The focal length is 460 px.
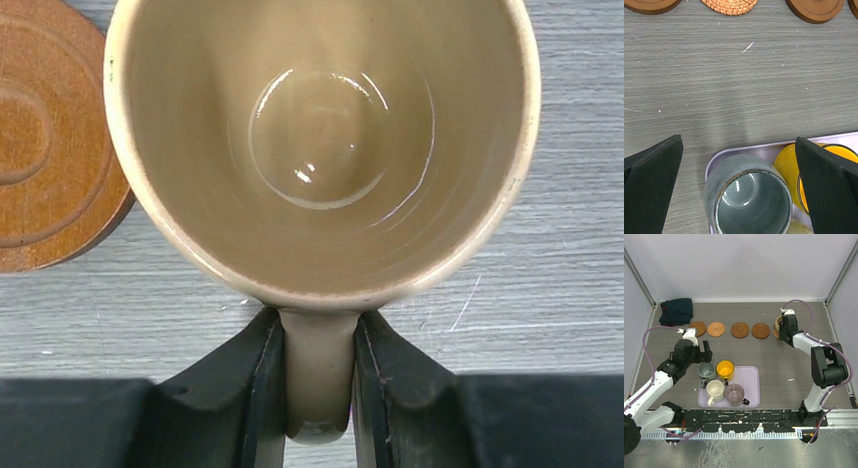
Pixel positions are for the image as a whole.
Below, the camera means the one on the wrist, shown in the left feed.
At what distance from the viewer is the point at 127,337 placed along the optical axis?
194 mm

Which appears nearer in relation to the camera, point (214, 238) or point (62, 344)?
point (214, 238)

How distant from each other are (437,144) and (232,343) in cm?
8.0

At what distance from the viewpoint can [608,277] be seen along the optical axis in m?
0.199

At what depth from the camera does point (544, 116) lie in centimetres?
19.6

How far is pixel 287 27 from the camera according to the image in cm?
13.8

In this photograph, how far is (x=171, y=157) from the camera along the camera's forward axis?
10.8 centimetres

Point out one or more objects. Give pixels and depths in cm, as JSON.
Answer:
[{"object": "tan-beige mug", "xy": [322, 115], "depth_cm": 16.4}]

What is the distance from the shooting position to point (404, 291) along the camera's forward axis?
0.316 ft

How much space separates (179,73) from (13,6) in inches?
4.50

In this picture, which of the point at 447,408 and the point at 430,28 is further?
the point at 430,28

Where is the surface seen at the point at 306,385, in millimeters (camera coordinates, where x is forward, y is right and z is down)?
(111, -1, 37)

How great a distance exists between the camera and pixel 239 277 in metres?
0.094

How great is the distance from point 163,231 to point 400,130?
3.60 inches

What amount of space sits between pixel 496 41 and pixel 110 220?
149 mm

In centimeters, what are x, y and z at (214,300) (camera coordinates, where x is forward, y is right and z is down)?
(19.4, -4.1, 2.8)

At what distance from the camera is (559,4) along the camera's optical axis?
195 millimetres

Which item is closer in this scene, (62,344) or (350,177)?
(350,177)
